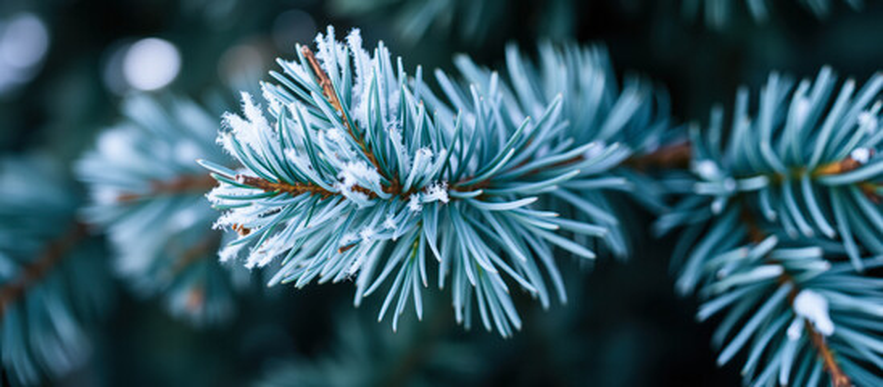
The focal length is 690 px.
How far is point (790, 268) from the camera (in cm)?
17.5
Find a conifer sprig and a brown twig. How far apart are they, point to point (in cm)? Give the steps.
Conifer sprig: pixel (400, 184), depth: about 15.1 cm
Brown twig: pixel (339, 107), depth: about 14.7 cm
Difference in the image plane: about 2.1 cm
Depth difference = 15.1 - 14.7 = 0.4 cm
Total distance = sqrt(difference in the image plane^2 + depth difference^2) = sqrt(2.1^2 + 0.4^2) = 2.1 cm
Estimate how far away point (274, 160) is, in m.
0.14
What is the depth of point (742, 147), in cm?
19.0
